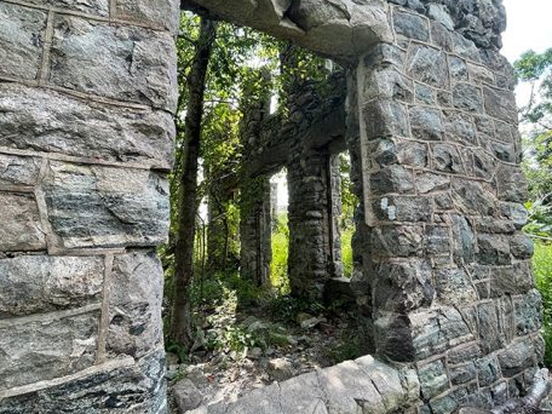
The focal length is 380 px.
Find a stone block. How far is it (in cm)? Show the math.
Position in the image: (114, 62)
Endpoints: (51, 45), (176, 79)
Apparent size = √((176 − 51)² + (79 − 45)²) = 130 px
Actual size ≈ 45.3 cm
Depth = focal length × actual size ÷ apparent size = 380 × 45.3 ÷ 130 = 132.4 cm
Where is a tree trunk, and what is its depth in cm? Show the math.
Position in the image: (190, 184)
Endpoints: (176, 341), (202, 17)
Apparent size = √((202 − 176)² + (341 − 17)²) = 325 px
Actual size ≈ 250.5 cm
Depth = focal length × actual size ÷ apparent size = 380 × 250.5 ÷ 325 = 292.9 cm
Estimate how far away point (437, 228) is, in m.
1.905
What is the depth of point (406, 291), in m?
1.757
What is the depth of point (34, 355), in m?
1.162
